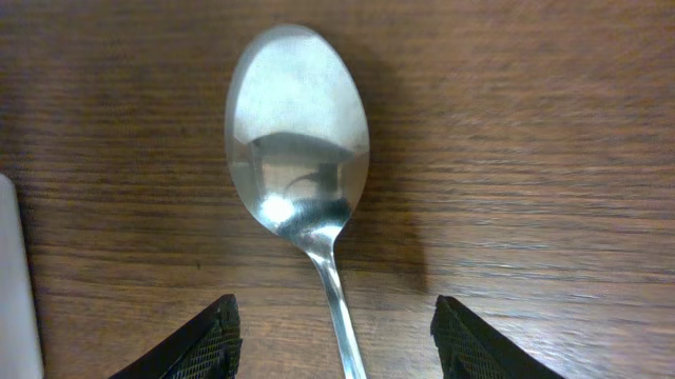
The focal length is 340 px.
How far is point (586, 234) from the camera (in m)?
0.100
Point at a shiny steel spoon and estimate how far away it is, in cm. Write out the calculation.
Location: (301, 137)
Opposite edges: (242, 201), (358, 201)
Size in the image = 358 - 242 = 116 px
Physical size ~ 3.3 cm
Depth = focal length * physical size / size in the image = 340 * 3.3 / 116 = 9.7 cm
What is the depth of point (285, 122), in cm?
9.4
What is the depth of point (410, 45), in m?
0.101
